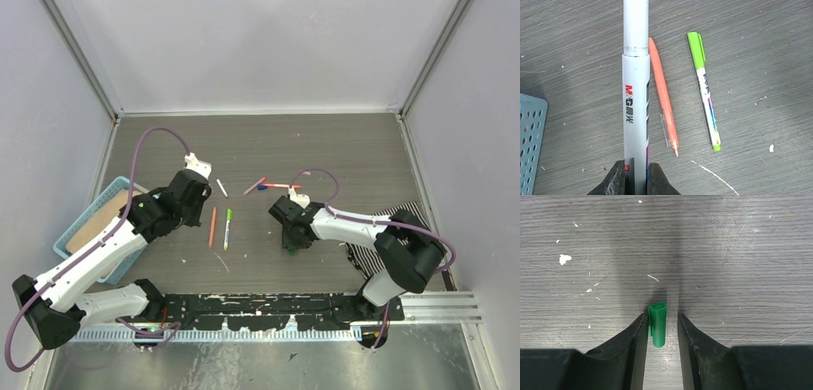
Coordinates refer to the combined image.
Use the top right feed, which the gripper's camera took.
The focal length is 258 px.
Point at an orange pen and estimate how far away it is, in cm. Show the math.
Pixel: (663, 95)
Opposite edges: (650, 37), (677, 156)
Size in the image = √((677 - 650)² + (156 - 37)²) = 122 px
Real size ≈ 14.5 cm
Depth = focal length · real size / size in the image = 258 · 14.5 / 122 = 30.7 cm
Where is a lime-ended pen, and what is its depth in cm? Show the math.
Pixel: (706, 95)
Opposite edges: (693, 32), (719, 151)
Size in the image = √((719 - 693)² + (151 - 32)²) = 122 px
Real size ≈ 14.1 cm
Depth = focal length · real size / size in the image = 258 · 14.1 / 122 = 29.8 cm
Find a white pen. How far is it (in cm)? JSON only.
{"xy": [635, 95], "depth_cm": 10.0}
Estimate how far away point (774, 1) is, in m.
0.283
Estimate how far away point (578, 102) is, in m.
0.329
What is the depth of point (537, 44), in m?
0.324
